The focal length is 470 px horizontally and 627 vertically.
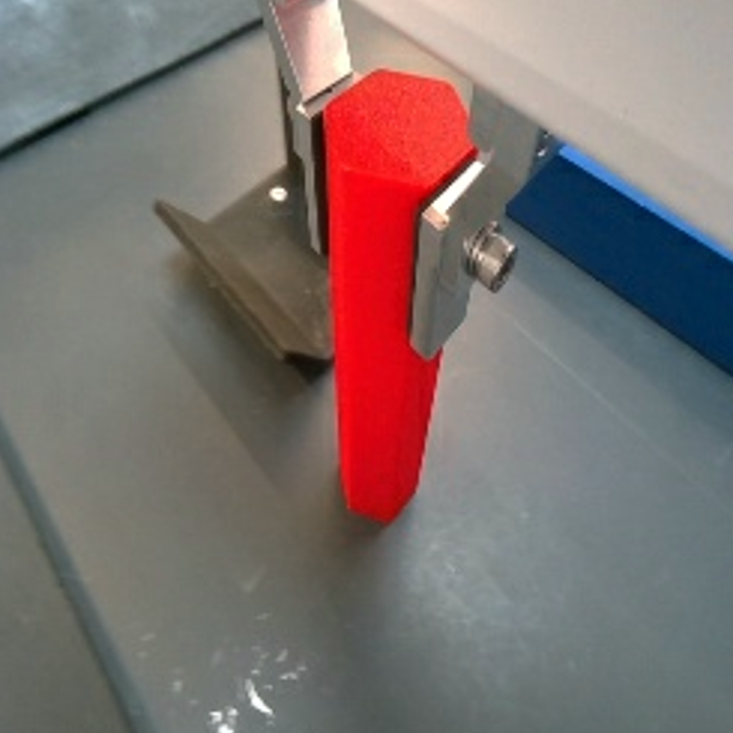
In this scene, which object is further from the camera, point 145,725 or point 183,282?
point 183,282

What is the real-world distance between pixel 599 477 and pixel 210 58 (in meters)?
0.399

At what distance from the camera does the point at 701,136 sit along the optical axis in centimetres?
6.0

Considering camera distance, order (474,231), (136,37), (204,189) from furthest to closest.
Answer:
(136,37) > (204,189) > (474,231)

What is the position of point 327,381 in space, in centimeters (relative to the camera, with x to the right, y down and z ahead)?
(-2.2, 0.6, 26.4)

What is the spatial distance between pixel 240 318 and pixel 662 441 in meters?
0.244

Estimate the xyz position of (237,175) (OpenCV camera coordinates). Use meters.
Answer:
(-0.095, -0.106, 0.342)

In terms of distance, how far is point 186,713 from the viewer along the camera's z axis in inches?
7.47

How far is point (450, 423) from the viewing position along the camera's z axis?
0.254 metres

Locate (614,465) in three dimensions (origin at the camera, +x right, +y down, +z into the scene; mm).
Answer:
(131, 39, 245)

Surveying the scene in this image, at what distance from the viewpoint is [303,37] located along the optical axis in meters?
0.133

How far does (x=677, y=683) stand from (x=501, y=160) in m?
0.197

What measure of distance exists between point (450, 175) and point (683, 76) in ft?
0.218

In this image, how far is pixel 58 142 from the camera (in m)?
0.354

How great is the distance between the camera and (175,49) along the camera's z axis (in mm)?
399

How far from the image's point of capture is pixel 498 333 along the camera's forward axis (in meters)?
0.283

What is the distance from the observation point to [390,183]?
12.0 centimetres

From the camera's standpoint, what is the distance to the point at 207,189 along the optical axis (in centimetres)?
33.3

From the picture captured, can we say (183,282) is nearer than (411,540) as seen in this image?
No

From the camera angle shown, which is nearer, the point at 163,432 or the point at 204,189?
the point at 163,432

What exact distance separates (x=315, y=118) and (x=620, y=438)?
209mm

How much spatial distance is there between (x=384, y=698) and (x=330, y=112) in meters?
0.171

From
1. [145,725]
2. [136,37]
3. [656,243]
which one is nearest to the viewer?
[145,725]
